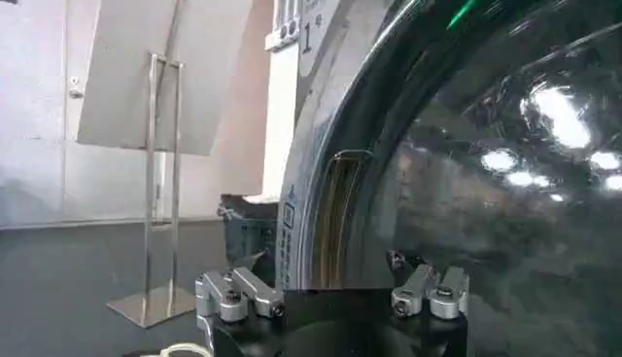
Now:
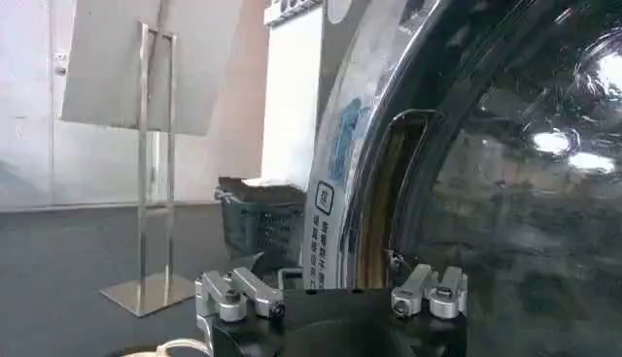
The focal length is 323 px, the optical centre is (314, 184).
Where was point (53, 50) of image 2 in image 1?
[68, 74]
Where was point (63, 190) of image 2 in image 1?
[73, 208]
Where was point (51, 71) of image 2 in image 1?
[66, 94]
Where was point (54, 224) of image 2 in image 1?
[64, 240]
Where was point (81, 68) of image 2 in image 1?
[97, 94]
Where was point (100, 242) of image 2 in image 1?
[107, 257]
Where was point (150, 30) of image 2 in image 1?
[158, 60]
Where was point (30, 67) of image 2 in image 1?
[46, 91]
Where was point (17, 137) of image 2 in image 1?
[32, 157]
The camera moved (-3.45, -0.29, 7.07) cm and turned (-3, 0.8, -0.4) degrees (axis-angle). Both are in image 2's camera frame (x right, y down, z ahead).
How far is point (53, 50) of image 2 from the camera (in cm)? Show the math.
Same point in image 1: (68, 74)
Lens distortion: small
With the camera's turn undone = (68, 74) rotated by (3, -0.8, 0.4) degrees = (57, 52)
Shift in x = 57 - 53 = 4 px, too small to triangulate
Depth ≈ 244.2 cm
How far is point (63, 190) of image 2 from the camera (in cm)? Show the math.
Same point in image 1: (73, 208)
Lens distortion: small
With the camera's turn undone = (73, 208) rotated by (3, -0.8, 0.4) degrees = (66, 189)
Shift in x = 66 - 63 = 3 px, too small to triangulate
Depth ≈ 265.3 cm
